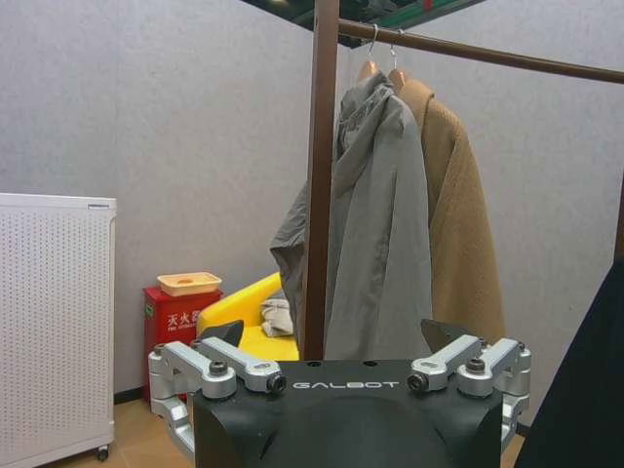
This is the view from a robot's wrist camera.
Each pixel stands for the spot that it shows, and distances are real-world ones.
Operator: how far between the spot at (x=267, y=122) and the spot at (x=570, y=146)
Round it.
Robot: My estimate is 1.6 m.
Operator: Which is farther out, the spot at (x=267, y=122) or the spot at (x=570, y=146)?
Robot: The spot at (x=267, y=122) is more distant.
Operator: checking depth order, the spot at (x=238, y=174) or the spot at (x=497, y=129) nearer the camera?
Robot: I'd say the spot at (x=497, y=129).
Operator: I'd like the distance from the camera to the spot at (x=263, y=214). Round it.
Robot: Roughly 2.4 m from the viewpoint.
